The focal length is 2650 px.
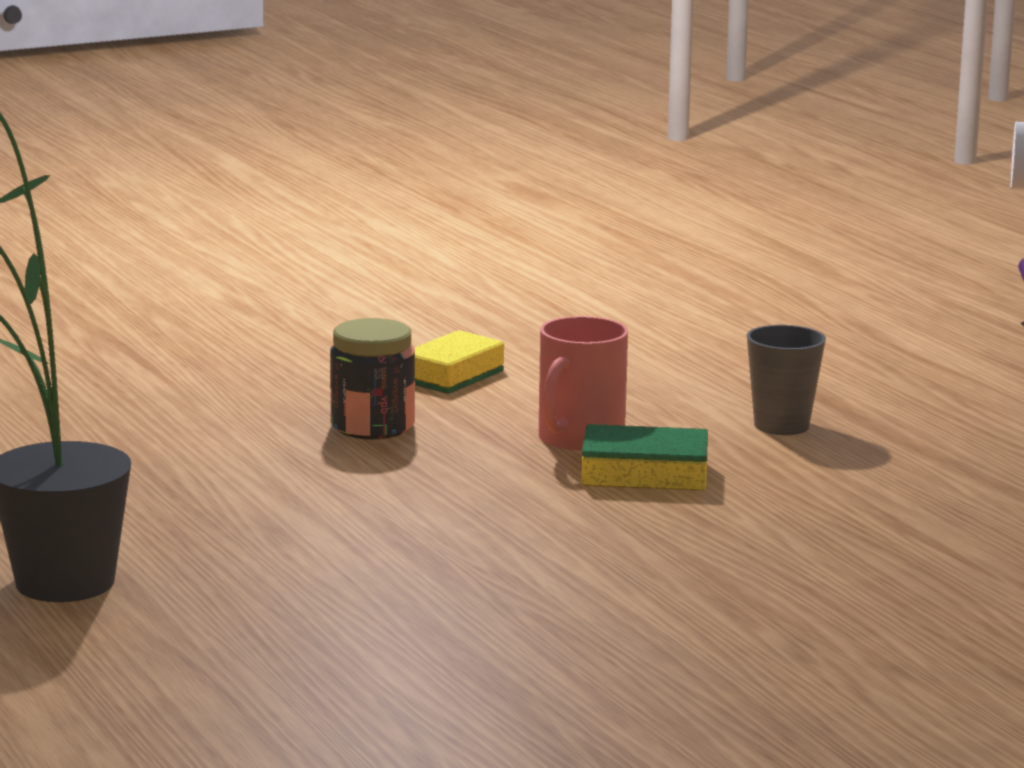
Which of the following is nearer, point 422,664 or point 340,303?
point 422,664

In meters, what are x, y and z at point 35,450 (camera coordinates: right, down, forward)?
(-0.378, 0.053, 2.104)

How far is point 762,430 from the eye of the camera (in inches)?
96.74

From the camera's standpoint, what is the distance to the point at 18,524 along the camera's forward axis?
6.707ft

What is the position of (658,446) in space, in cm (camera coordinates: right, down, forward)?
(12.8, 5.5, 232.2)

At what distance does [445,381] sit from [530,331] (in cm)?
21.5

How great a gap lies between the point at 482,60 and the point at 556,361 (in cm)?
167.3

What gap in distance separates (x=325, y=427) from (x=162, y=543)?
305 millimetres

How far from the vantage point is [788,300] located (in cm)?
284.6

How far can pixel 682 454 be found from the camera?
2304 millimetres

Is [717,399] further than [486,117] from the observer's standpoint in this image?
No

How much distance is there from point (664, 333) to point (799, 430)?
1.035 feet

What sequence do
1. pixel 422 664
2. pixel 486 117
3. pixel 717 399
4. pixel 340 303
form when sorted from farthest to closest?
1. pixel 486 117
2. pixel 340 303
3. pixel 717 399
4. pixel 422 664

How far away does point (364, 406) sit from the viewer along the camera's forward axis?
7.898 feet

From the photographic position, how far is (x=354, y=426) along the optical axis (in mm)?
2416

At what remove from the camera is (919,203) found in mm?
3230

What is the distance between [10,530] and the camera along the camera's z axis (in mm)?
2055
